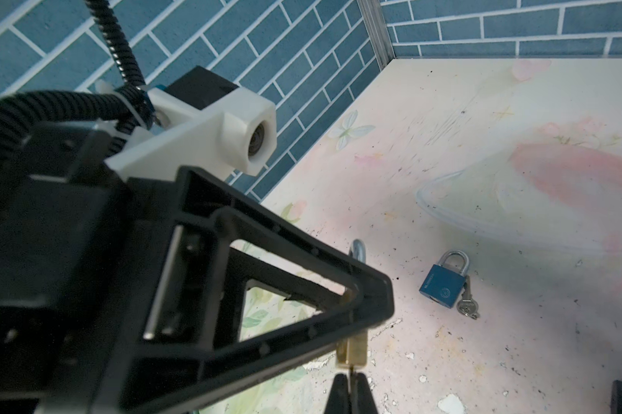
To come in line with the gripper, should the blue padlock be moved right or left in this photo?
Answer:
left
is the small silver key on the left of the claw?
Answer:
no
